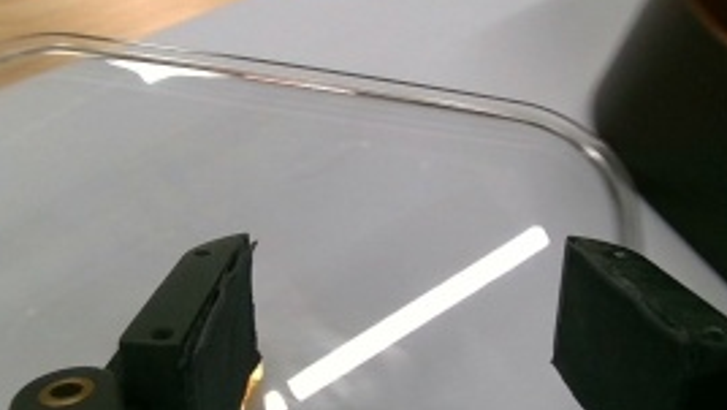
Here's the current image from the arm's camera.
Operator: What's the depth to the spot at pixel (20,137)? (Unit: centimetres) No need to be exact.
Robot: 21 cm
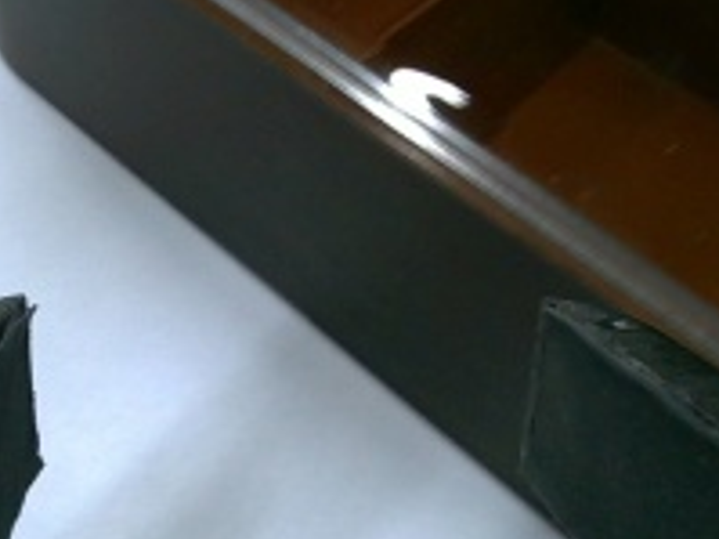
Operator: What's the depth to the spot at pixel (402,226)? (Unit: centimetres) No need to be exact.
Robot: 14 cm
